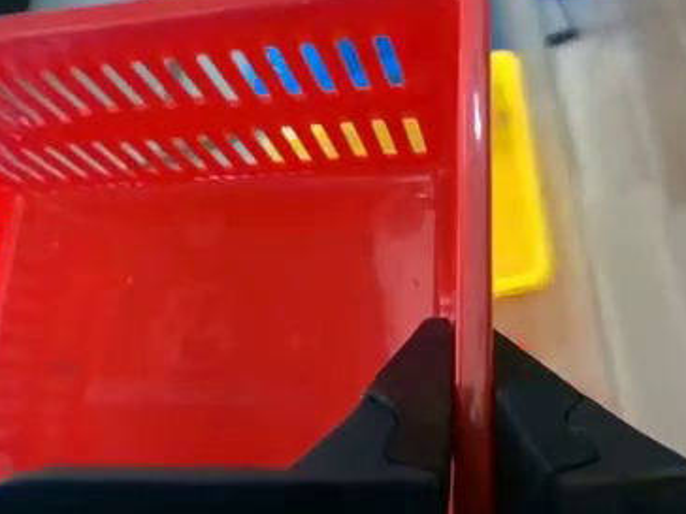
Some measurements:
Question: depth check: the spot at (306, 128) vs the spot at (304, 8), which is farther
a. the spot at (306, 128)
b. the spot at (304, 8)
Answer: a

Question: In terms of distance to the camera, which is greater: the spot at (551, 27) or the spot at (91, 240)?
a. the spot at (551, 27)
b. the spot at (91, 240)
Answer: a

Question: depth of the spot at (430, 390)
a. 8 centimeters
b. 3 centimeters
c. 4 centimeters
d. 13 centimeters
Answer: a

Question: am i right that the spot at (70, 63) is further from camera than the spot at (473, 392)
a. No
b. Yes
Answer: b

Question: How much distance lies between the spot at (91, 240) and the spot at (430, 390), point to point?
a. 15 centimeters
b. 32 centimeters
c. 7 centimeters
d. 3 centimeters
Answer: a

Question: What's the spatial distance between the spot at (70, 63) and the spot at (306, 128)?
a. 25 centimeters
b. 2 centimeters
c. 5 centimeters
d. 12 centimeters
Answer: c

